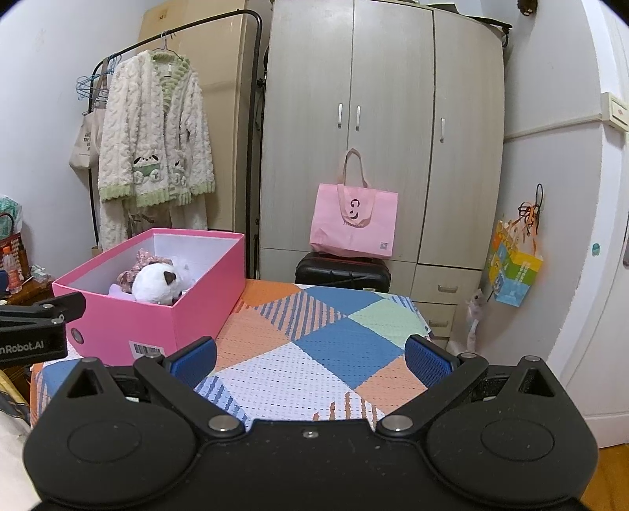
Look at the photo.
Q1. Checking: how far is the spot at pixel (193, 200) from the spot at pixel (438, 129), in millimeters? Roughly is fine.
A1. 1117

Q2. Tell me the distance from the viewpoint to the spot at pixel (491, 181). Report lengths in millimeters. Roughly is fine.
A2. 1040

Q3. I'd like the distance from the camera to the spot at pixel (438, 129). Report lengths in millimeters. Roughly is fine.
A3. 1000

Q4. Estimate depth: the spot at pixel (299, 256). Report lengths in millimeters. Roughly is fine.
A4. 1268

